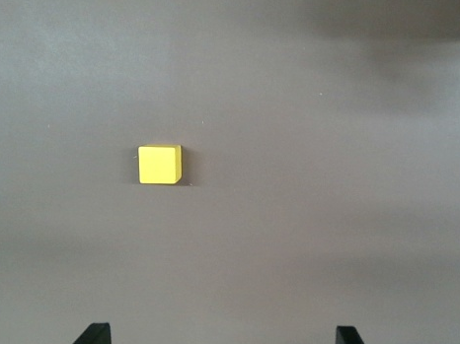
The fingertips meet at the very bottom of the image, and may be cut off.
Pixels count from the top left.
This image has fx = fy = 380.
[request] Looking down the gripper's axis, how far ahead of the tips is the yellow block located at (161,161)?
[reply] Still 353 mm.
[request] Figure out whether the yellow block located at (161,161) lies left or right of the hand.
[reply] Left, I think.
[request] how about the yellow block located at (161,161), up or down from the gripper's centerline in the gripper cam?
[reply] In the picture, up.
